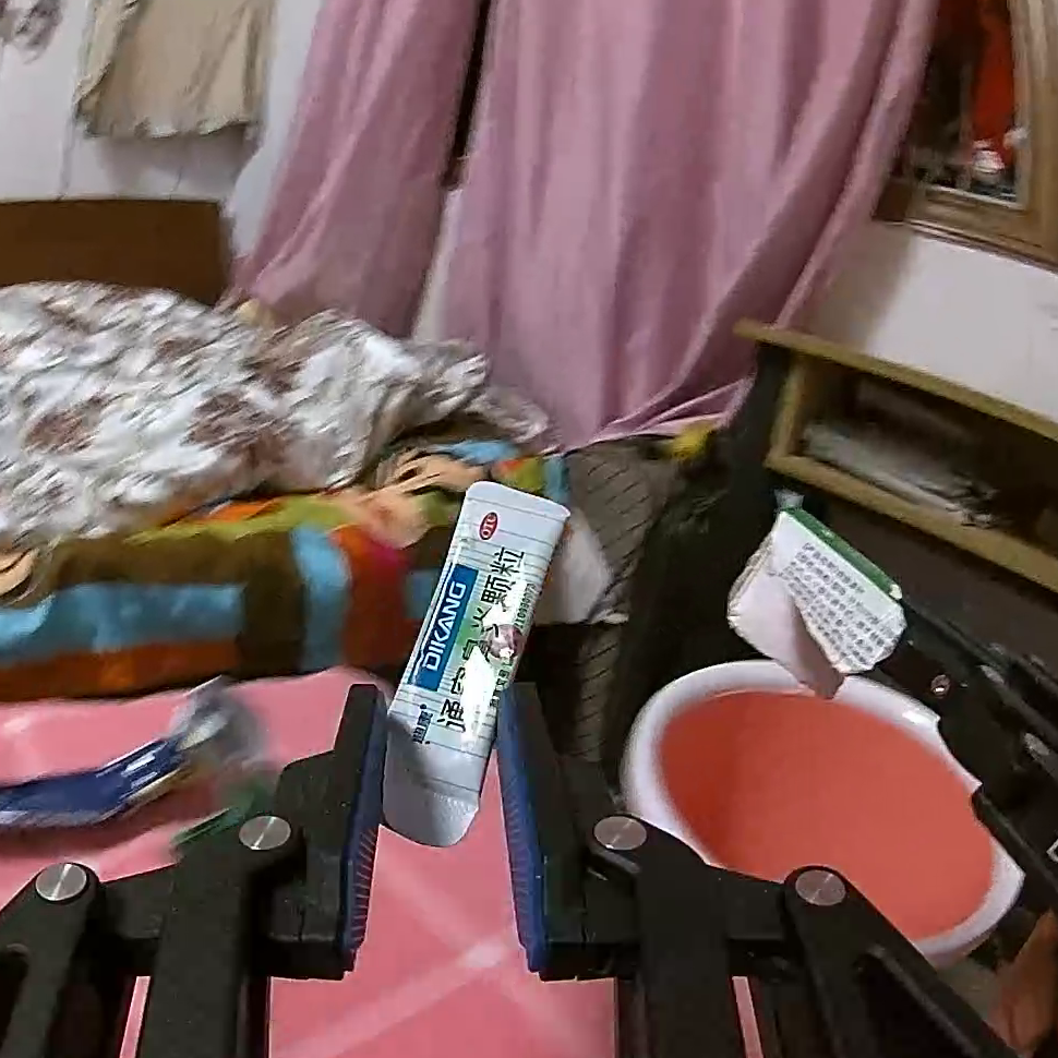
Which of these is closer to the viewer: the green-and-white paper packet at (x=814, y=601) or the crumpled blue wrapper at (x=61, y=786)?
Should be the green-and-white paper packet.
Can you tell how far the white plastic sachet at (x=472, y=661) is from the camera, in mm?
Estimated at 130 mm.
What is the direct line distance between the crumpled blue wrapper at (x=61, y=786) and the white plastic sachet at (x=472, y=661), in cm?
The distance is about 19.9 cm.
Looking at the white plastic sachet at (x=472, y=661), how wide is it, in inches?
Around 0.8 in, I'd say.
